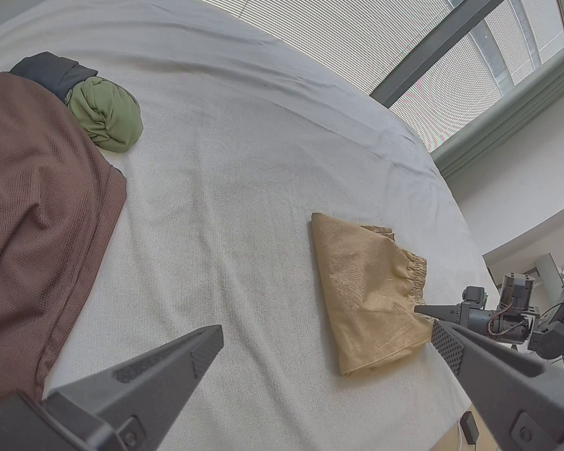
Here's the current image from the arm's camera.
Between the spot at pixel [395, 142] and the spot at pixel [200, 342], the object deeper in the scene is the spot at pixel [395, 142].
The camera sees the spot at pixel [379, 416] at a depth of two hundred forty-nine millimetres.
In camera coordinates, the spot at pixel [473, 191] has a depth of one thousand five hundred seven millimetres.
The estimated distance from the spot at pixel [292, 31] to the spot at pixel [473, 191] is one thousand eight hundred eighty-six millimetres.
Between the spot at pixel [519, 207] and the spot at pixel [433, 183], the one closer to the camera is the spot at pixel [433, 183].
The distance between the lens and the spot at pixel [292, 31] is nine hundred twenty-eight millimetres.
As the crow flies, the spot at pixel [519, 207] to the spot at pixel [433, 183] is one thousand one hundred eighty-two millimetres.
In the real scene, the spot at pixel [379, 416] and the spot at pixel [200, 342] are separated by three hundred thirty-five millimetres, point to point.
